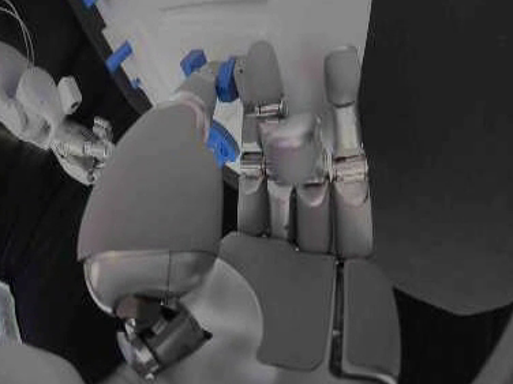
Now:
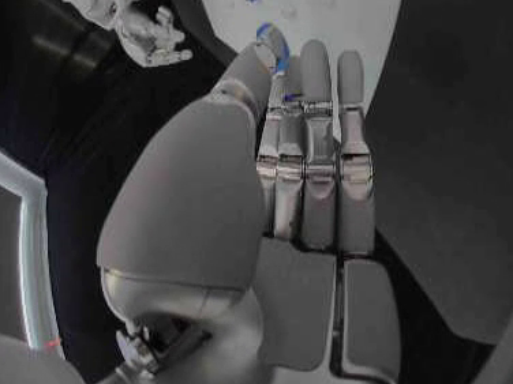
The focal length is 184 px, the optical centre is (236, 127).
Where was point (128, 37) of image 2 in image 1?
[67, 157]
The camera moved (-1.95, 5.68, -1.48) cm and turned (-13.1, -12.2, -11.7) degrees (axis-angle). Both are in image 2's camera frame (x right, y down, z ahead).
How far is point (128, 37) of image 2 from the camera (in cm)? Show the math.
In image 1: (67, 157)
Lens distortion: too large to triangulate
Depth by eye ≈ 26.1 cm
